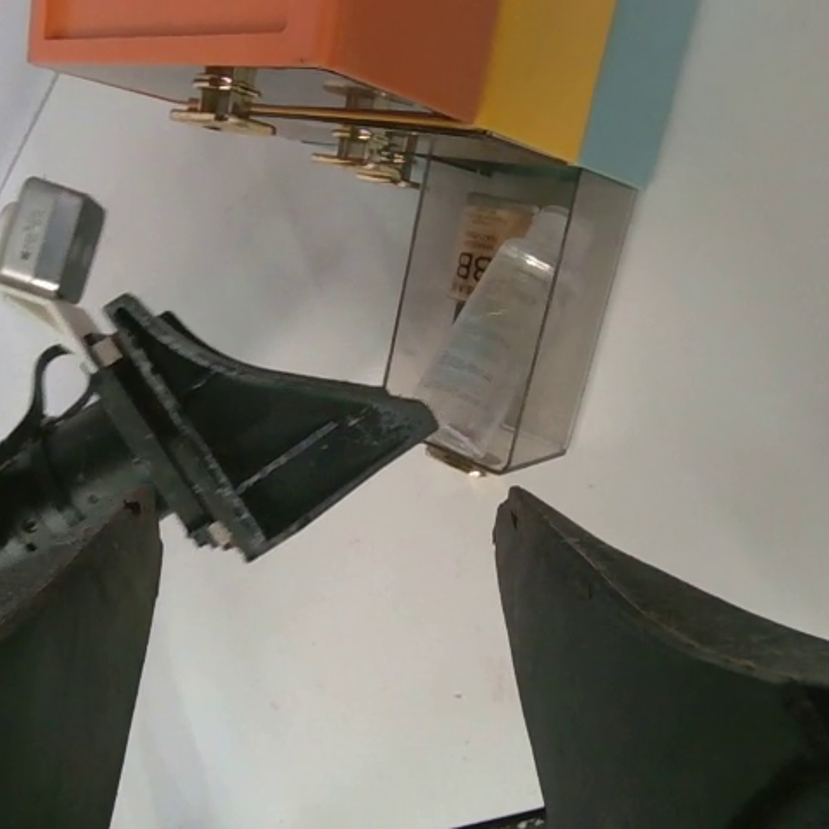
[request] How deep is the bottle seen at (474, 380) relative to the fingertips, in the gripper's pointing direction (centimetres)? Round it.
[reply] The bottle seen at (474, 380) is 16 centimetres ahead.
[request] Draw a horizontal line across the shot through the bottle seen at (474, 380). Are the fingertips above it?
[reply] No.
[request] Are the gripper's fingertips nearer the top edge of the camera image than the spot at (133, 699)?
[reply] Yes.
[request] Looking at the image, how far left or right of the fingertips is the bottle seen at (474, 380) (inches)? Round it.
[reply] Roughly 3 inches right for the bottle seen at (474, 380).
